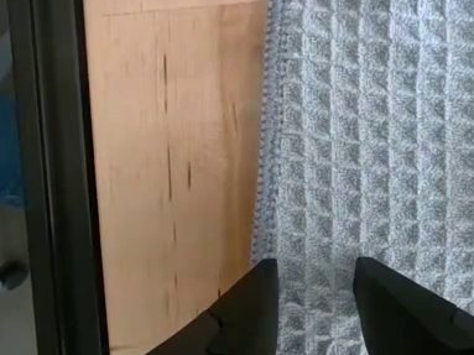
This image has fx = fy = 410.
The in-plane displacement between the gripper axis and the towel at pixel (439, 155) amounts to twenty-six millimetres to the right and thirty-four millimetres up.
The lateral and vertical move bringing the gripper in line with the dark frame rail at pixel (55, 167) is sixty-eight millimetres to the left and twenty-nine millimetres up.
